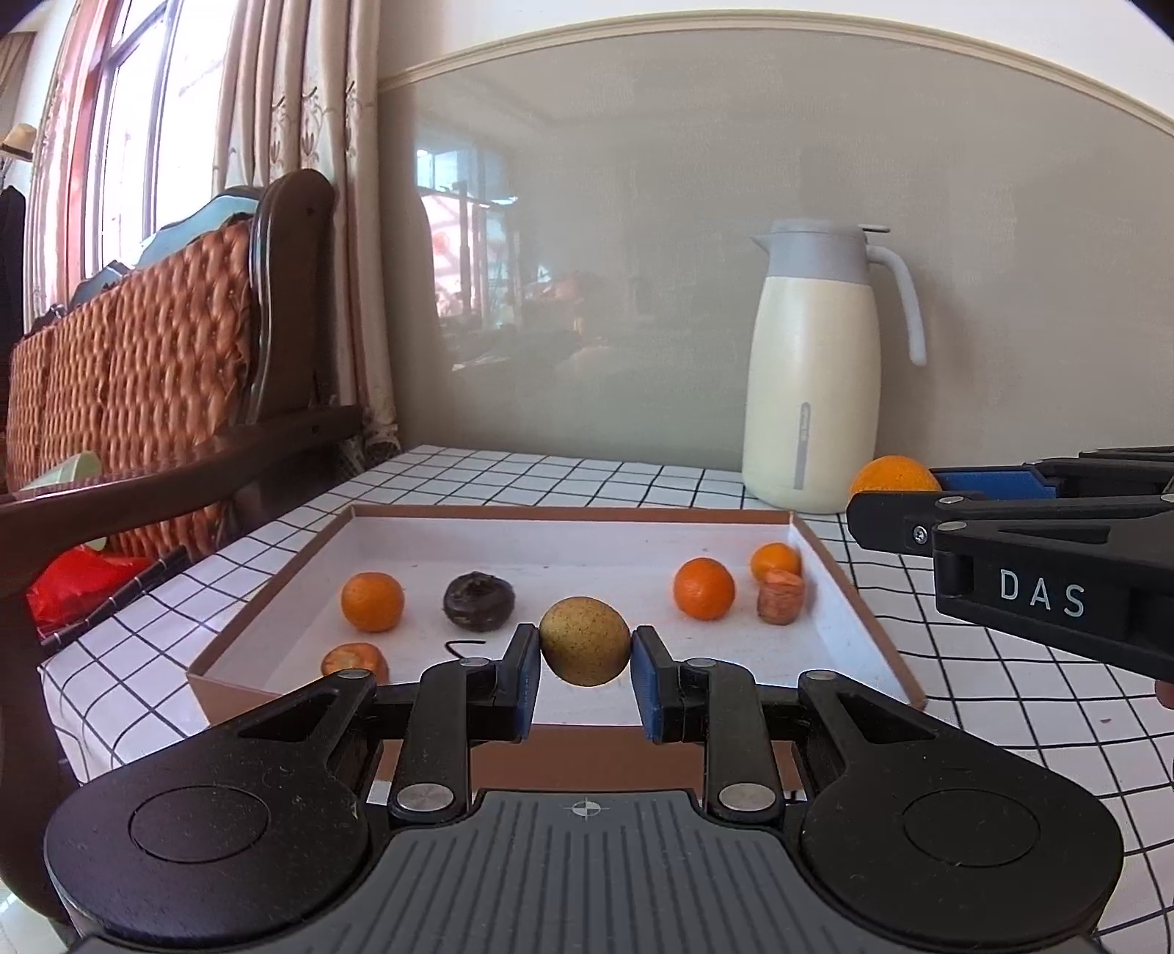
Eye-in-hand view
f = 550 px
Q1. How wide should I open the fingers to get around the orange at pixel 703,584?
A1. The width across the orange at pixel 703,584 works out to 3.9 centimeters.

Q2. From this photo, how wide is the dark wrinkled fruit at pixel 478,601?
A2. The true width of the dark wrinkled fruit at pixel 478,601 is 4.2 centimeters.

Q3. Give me the direct distance from the orange at pixel 703,584 to the dark wrinkled fruit at pixel 478,601.
A3. The distance from the orange at pixel 703,584 to the dark wrinkled fruit at pixel 478,601 is 13.5 centimeters.

Q4. what is distance of the speckled tan fruit at pixel 585,634 to the camera
A4. Measured from the camera, the speckled tan fruit at pixel 585,634 is 14.3 centimeters away.

Q5. distance from camera to the dark wrinkled fruit at pixel 478,601?
A5. The dark wrinkled fruit at pixel 478,601 appears at a camera distance of 31.9 centimeters.

